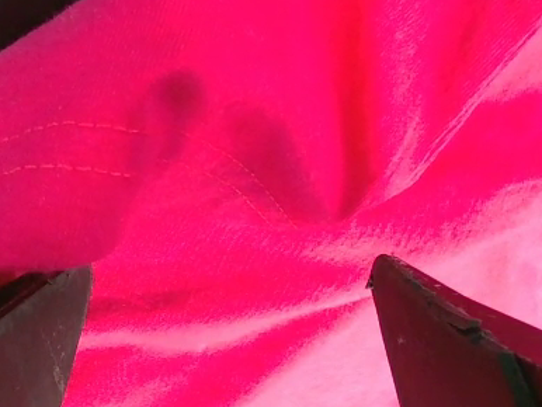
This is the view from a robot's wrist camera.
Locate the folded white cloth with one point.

Folded white cloth not found

Checking: how far is the spot at (433, 11) from my camera right now?

113 mm

In three-dimensional space, how far apart are the spot at (27, 393) and the spot at (440, 317)?

83 mm

Give the depth of the red cloth @ (346, 128) relative to the camera.

121 mm

